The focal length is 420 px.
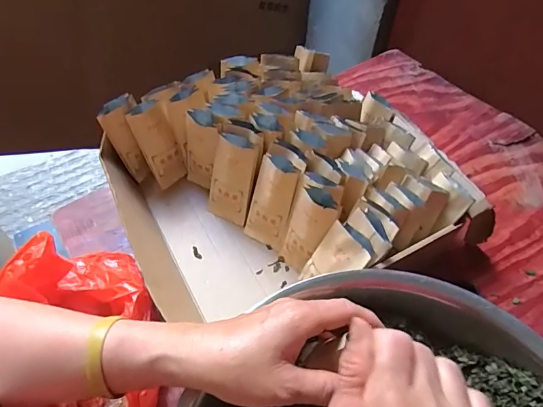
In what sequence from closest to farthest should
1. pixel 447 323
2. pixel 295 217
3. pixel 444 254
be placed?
pixel 447 323
pixel 295 217
pixel 444 254

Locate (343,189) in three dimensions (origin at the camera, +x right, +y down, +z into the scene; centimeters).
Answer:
(7.5, -1.4, 43.2)

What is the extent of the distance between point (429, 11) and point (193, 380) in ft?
2.601

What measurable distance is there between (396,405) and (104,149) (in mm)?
418

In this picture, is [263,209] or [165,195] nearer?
[263,209]

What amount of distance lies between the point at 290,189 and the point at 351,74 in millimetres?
333

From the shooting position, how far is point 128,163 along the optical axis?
522mm

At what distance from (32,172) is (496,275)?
130.9 cm

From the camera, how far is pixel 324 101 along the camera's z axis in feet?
1.654

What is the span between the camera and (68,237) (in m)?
0.498

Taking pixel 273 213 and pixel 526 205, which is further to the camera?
pixel 526 205

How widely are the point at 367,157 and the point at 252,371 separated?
0.284 meters

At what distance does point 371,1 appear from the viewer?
838 mm

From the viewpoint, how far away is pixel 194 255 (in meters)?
0.488

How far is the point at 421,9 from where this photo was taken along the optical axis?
0.801 metres

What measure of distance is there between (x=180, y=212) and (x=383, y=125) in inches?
10.69

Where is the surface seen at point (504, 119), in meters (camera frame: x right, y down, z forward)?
(0.351, -0.127, 0.627)

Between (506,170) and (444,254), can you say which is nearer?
(444,254)

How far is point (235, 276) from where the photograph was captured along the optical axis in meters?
0.475

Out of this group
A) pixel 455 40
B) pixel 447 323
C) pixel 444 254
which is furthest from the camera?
pixel 455 40

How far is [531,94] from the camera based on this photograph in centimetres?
63.6

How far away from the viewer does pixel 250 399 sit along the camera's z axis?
0.276 m

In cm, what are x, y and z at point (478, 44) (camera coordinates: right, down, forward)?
(39.2, -30.2, 79.0)
